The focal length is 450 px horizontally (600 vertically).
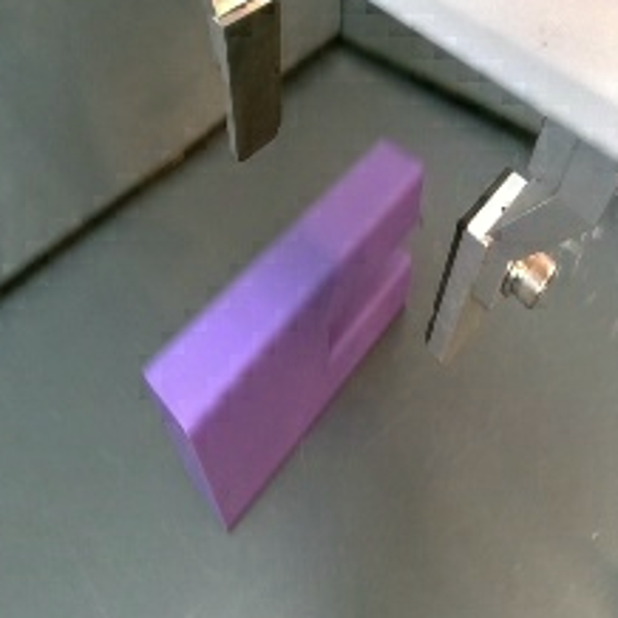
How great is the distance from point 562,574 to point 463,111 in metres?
0.196

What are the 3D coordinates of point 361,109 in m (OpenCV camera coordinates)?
(0.032, -0.090, 0.267)

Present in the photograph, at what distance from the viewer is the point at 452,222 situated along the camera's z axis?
21.4cm

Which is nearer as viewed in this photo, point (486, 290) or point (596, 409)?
point (486, 290)

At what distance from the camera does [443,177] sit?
231 mm

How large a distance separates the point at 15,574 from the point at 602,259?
0.811 feet

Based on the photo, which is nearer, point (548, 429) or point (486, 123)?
point (548, 429)

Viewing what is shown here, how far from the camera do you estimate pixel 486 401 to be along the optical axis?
0.541ft

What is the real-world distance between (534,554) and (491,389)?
4.6cm

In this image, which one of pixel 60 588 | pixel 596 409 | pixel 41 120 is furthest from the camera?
pixel 41 120

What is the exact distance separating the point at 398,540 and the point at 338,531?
0.019 meters

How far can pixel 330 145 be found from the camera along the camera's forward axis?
0.819 feet

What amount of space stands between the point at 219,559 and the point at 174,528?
18 millimetres

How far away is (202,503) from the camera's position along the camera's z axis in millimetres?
151

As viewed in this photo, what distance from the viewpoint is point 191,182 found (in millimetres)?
239

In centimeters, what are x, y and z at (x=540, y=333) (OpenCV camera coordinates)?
(9.4, 0.7, 17.9)

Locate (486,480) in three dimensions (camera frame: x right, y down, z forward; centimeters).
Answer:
(6.0, 4.4, 15.0)

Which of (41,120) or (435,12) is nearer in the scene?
(435,12)

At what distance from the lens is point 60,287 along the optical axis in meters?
0.204

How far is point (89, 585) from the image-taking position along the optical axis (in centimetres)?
13.9

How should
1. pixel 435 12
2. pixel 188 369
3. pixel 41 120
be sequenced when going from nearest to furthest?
pixel 435 12
pixel 188 369
pixel 41 120

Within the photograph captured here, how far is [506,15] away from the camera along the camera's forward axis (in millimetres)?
64

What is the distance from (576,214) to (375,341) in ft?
0.321
